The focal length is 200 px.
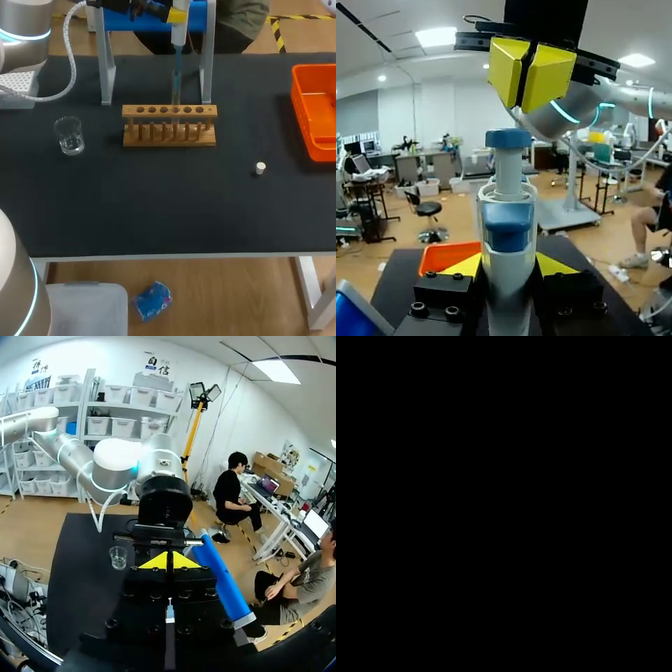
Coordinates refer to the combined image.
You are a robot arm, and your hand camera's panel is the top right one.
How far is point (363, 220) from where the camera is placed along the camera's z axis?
1944mm

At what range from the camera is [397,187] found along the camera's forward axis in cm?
336.5

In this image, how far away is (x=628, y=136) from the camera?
14.622ft

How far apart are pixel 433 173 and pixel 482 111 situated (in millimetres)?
2168

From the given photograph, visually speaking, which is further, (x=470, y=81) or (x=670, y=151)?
(x=470, y=81)

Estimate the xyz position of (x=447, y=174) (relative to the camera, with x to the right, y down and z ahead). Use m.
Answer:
(-1.088, 0.124, 3.823)

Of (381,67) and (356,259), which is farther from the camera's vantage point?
(381,67)

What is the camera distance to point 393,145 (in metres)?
4.86

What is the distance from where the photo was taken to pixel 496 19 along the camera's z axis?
7.184 feet

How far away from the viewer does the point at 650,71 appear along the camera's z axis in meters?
3.63

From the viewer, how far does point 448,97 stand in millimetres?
4735

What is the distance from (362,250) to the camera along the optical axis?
175.2 cm

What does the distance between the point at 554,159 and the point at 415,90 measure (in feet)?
13.09

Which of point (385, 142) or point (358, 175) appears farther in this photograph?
point (385, 142)

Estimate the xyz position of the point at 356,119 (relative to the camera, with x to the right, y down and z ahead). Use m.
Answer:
(-4.107, -1.427, 4.518)

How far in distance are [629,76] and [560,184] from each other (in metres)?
3.36

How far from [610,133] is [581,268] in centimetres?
403.1

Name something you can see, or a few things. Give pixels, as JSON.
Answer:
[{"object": "pipette", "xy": [507, 218]}]
